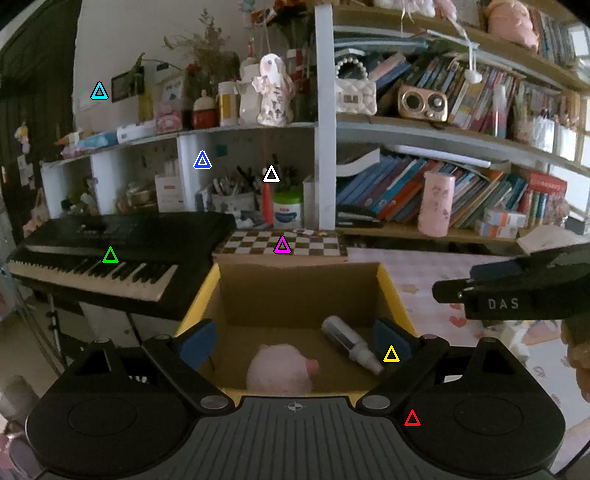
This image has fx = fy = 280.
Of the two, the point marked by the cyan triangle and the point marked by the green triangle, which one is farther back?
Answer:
point marked by the cyan triangle
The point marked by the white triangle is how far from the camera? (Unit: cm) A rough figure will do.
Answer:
79
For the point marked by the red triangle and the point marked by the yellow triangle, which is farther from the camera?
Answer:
point marked by the yellow triangle
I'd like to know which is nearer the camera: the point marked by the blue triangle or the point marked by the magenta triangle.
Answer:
point marked by the magenta triangle
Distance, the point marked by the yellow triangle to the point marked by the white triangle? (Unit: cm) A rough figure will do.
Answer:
75
